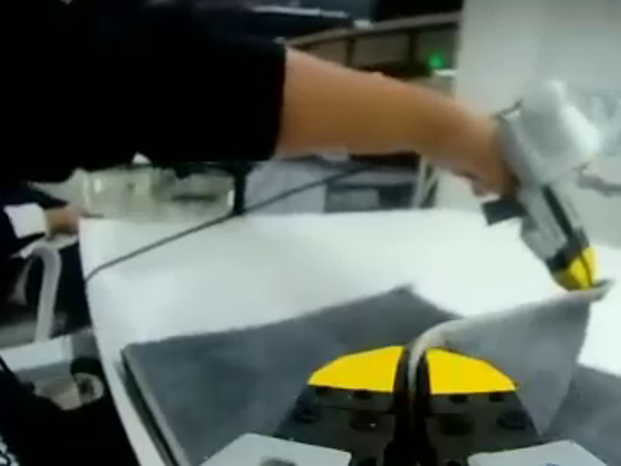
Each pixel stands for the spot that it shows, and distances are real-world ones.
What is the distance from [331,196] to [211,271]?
2.080 m

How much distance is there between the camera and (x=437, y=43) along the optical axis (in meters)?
3.349

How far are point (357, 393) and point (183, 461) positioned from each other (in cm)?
14.7

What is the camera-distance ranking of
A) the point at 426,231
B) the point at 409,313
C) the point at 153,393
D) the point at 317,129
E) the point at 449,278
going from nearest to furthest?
the point at 153,393, the point at 317,129, the point at 409,313, the point at 449,278, the point at 426,231

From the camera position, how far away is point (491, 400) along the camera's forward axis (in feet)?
0.258

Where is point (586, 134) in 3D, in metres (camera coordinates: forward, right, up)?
(0.223, 0.211, 0.072)

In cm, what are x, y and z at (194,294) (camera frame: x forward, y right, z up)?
(41.2, -13.5, -7.2)

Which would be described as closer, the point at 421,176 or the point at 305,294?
the point at 305,294

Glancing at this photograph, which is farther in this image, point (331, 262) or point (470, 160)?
point (331, 262)

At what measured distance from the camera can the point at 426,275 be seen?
1.818ft

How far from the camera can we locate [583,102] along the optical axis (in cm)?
208.3

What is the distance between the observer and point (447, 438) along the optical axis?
6.6cm

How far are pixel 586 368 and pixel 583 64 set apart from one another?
111.98 inches

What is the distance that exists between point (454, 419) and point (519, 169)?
248 millimetres

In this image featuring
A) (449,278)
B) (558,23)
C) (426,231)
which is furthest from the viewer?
(558,23)

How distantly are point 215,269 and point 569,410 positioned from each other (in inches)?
16.82

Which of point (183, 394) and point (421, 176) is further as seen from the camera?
point (421, 176)

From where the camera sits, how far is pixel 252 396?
0.248 metres

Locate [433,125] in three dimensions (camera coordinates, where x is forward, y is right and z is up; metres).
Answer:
(0.306, 0.107, 0.094)

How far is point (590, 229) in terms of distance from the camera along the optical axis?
7.028 ft

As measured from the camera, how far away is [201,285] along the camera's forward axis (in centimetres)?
43.5

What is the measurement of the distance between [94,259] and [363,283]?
372 mm

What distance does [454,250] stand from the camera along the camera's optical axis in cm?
70.7
